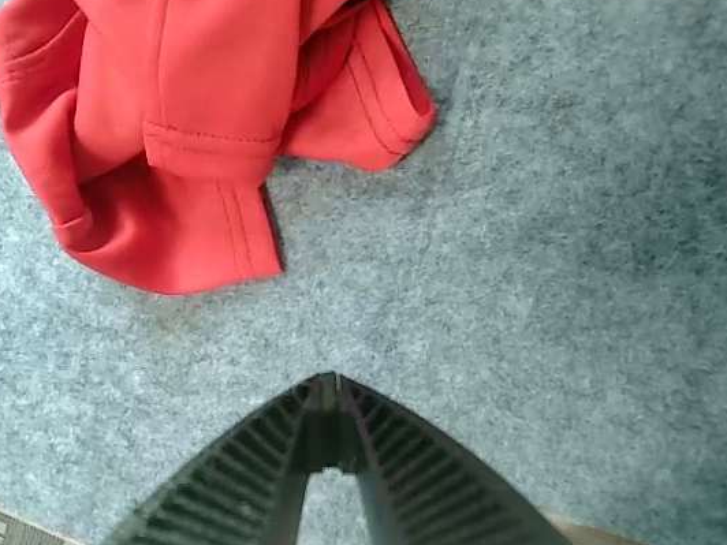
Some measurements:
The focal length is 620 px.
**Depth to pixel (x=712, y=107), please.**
Looks like 0.222 m.

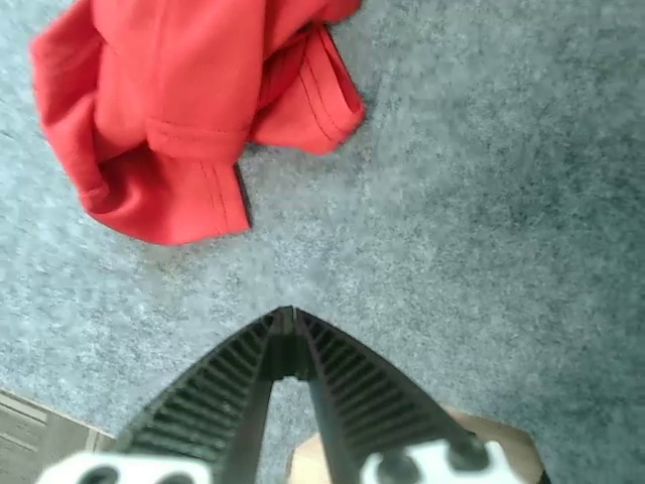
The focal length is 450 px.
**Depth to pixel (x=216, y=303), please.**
Looks like 0.263 m.

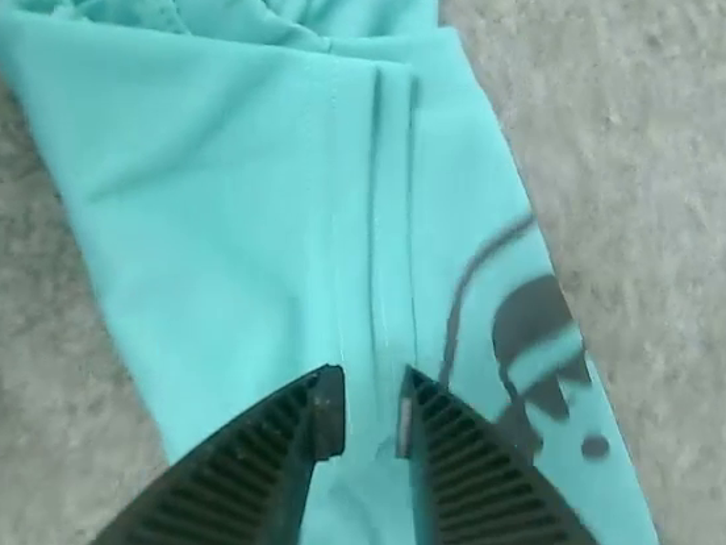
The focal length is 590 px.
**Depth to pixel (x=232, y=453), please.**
Looks like 0.100 m.

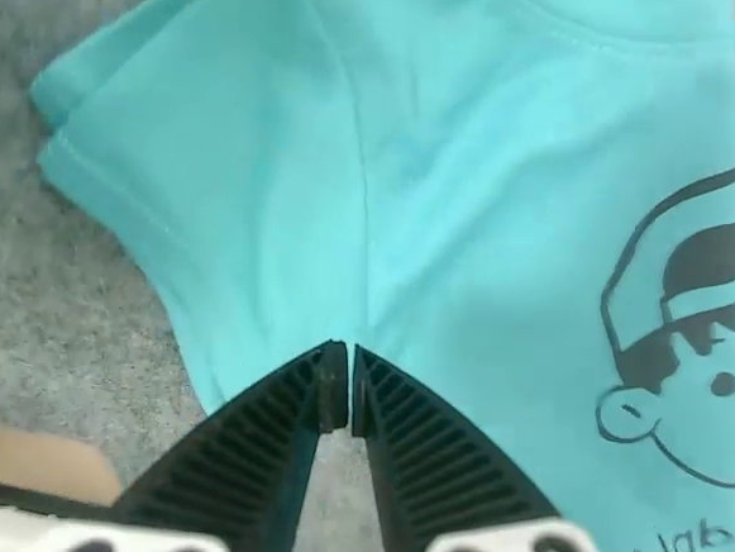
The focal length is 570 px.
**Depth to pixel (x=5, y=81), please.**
Looks like 0.171 m.

